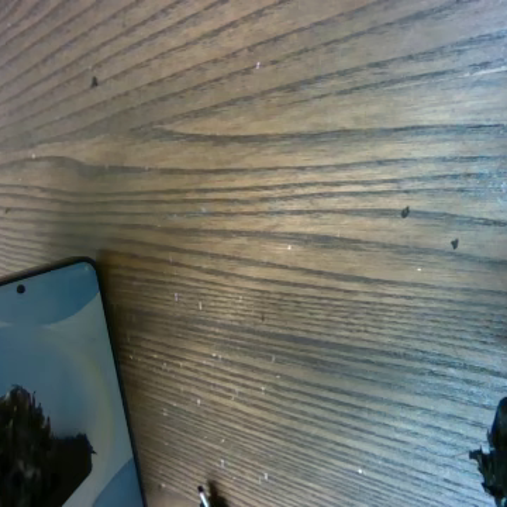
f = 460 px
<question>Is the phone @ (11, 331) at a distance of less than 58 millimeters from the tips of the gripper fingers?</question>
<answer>No.</answer>
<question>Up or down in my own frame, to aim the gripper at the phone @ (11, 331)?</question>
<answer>Down.</answer>
